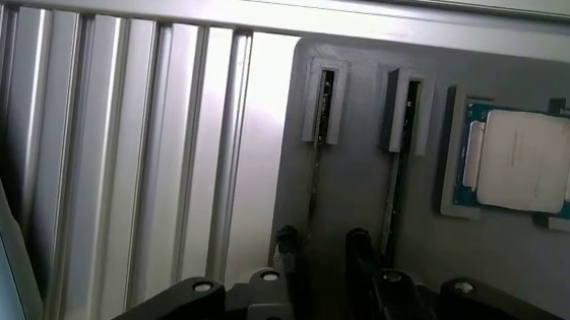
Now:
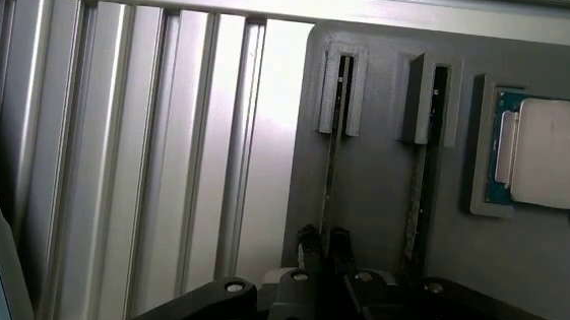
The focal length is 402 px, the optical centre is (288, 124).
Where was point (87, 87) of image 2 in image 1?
[87, 96]
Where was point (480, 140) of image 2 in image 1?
[450, 148]
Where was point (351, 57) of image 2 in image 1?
[331, 71]
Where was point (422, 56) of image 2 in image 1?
[397, 70]
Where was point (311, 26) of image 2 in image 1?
[297, 39]
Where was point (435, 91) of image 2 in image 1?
[408, 103]
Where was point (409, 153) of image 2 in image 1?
[386, 159]
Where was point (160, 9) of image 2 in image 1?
[153, 22]
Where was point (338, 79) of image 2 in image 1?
[320, 92]
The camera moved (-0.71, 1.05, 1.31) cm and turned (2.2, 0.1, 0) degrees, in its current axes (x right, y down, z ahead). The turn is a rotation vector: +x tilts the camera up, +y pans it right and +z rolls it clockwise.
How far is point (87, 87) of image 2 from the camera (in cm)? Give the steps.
Match in image 1: (87, 96)
Lens distortion: small
Corrected for the turn = (87, 96) rotated by (-2.2, -0.1, 0) degrees = (87, 111)
Parallax in y = 111 − 87 = 24 px
Pixels from centre = 111 − 124 = -13 px
Depth = (focal length × move down − pixels from centre × move ahead) / parallax = (402 × 1.05 − (-13) × 1.31) / 24 = (422.1 − (-17.03)) / 24 = 439.13 / 24 = 18.3 cm
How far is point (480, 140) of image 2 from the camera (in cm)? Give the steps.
Match in image 1: (450, 148)
Lens distortion: small
Corrected for the turn = (450, 148) rotated by (-2.2, -0.1, 0) degrees = (450, 164)
Parallax in x = 450 − 480 = -30 px
Pixels from centre = 450 − 288 = 162 px
Depth = (focal length × move right − pixels from centre × move ahead) / parallax = (402 × (-0.71) − 162 × 1.31) / (-30) = (-285.42 − 212.22) / (-30) = -497.64 / (-30) = 16.6 cm
